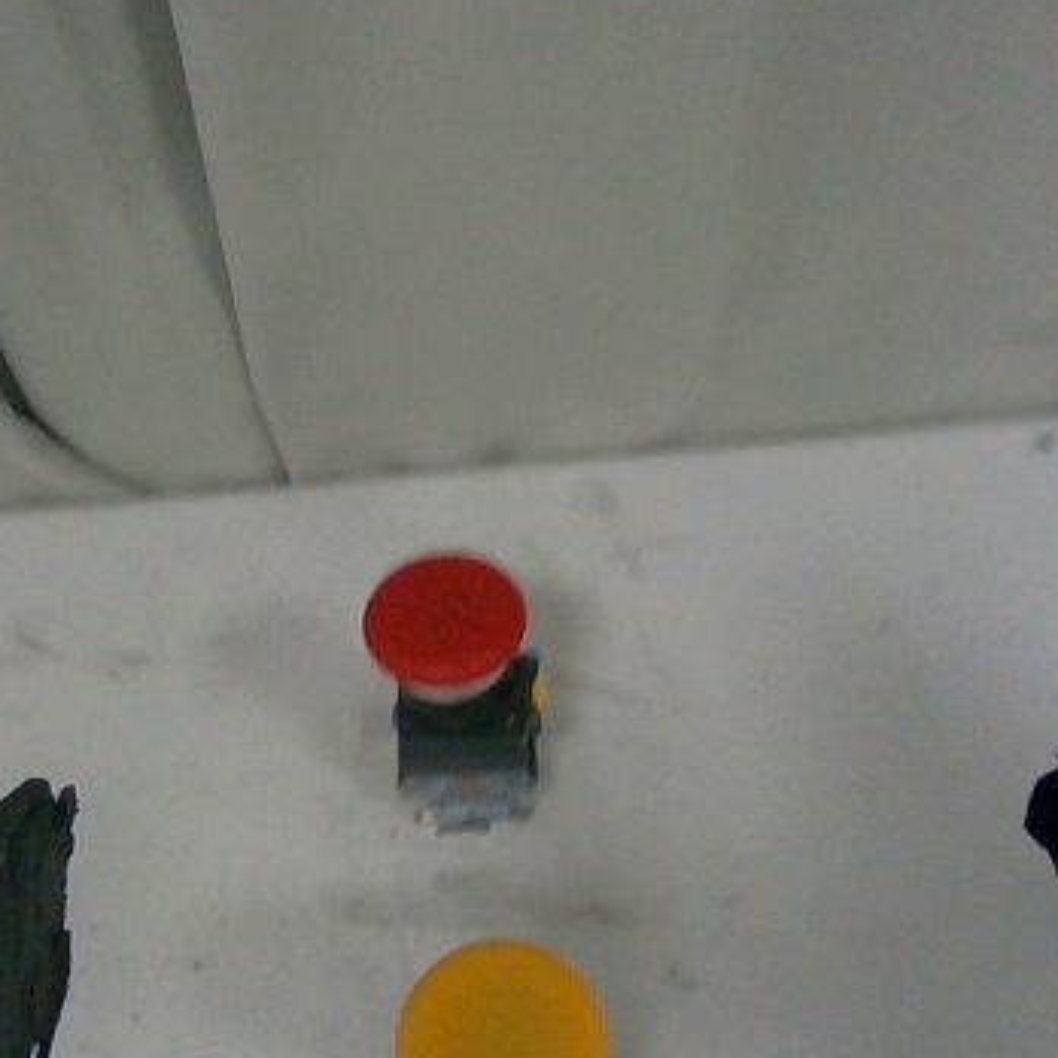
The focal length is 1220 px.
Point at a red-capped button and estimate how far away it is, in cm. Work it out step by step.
Location: (445, 618)
Edges: (363, 620), (524, 620)
Size in pixels = 524 - 363 = 161 px
Physical size ~ 3.7 cm
Distance = focal length * physical size / size in pixels = 1220 * 3.7 / 161 = 28.0 cm
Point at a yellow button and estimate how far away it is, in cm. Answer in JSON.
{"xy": [506, 1032], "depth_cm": 21.5}
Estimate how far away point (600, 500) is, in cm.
39.2
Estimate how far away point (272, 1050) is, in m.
0.291
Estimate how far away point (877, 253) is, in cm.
32.4
